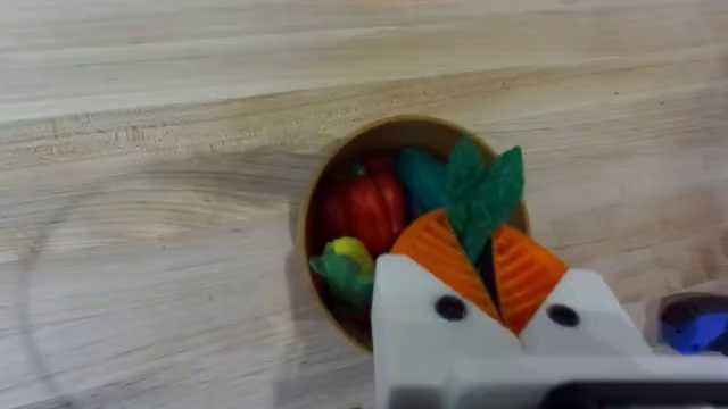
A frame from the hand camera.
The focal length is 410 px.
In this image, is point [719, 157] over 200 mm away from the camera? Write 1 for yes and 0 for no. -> 1
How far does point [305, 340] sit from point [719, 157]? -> around 442 mm
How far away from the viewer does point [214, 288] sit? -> around 295 mm
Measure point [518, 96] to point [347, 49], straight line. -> around 156 mm
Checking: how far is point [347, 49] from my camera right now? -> around 333 mm
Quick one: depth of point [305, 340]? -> around 307 mm
